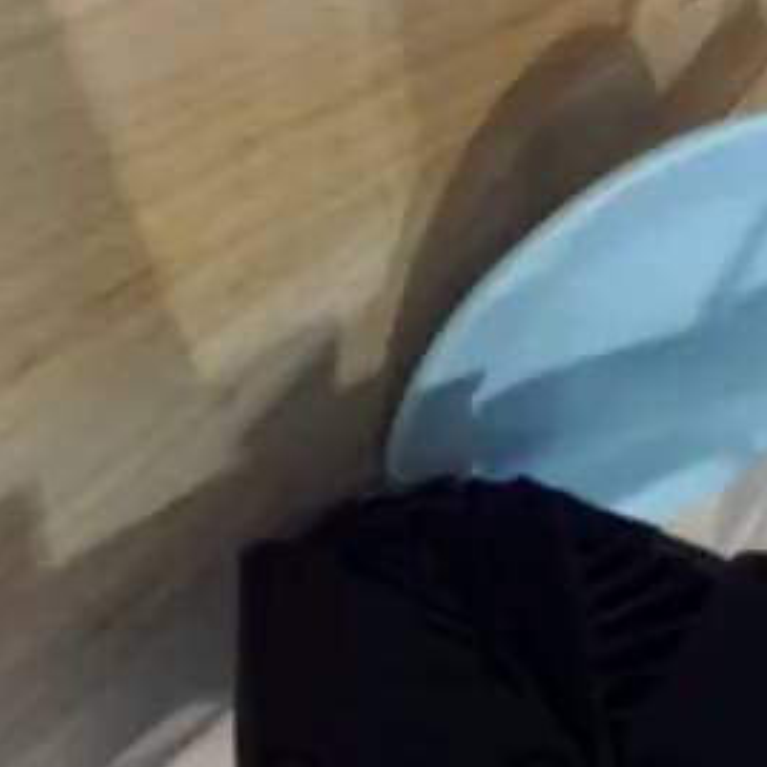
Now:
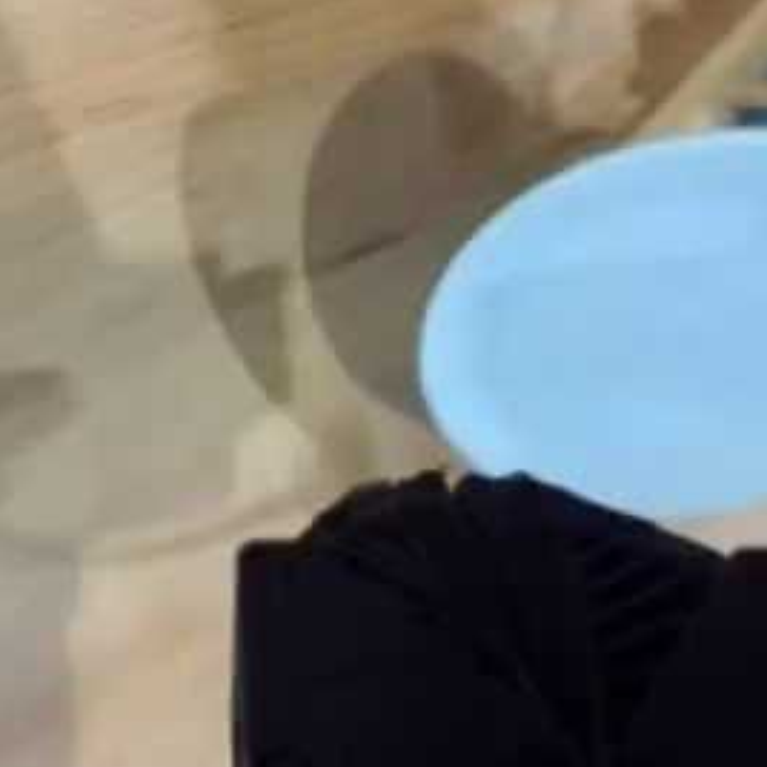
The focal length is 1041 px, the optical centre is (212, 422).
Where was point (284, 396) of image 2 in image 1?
hidden
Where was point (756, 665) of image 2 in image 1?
on the gripper
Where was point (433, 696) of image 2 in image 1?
on the gripper
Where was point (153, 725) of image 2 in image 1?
out of view
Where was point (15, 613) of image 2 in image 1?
out of view
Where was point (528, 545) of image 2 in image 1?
on the gripper
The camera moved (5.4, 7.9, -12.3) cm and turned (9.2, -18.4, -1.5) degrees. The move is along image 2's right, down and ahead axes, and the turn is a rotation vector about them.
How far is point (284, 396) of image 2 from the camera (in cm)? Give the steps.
Same point in image 1: hidden, so can't triangulate
Depth by eye ≈ 29.6 cm
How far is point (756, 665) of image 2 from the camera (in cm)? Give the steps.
Same point in image 1: it moves with the camera, so can't triangulate
Depth by eye ≈ 14.1 cm
